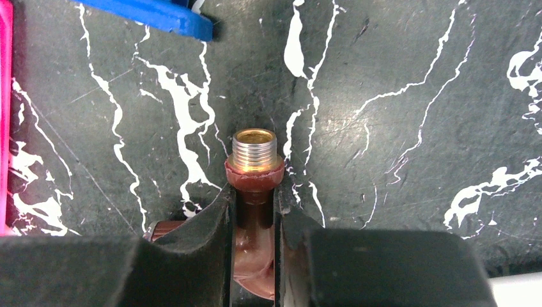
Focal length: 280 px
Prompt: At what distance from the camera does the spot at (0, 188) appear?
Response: 15.1 cm from the camera.

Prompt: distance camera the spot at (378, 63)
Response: Approximately 12.2 cm.

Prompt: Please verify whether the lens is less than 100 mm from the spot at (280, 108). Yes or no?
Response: No

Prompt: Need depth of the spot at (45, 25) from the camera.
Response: It's 12.1 cm away.

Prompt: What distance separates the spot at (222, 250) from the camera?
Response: That's 9.8 cm.

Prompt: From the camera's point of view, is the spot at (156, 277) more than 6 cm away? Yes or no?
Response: No

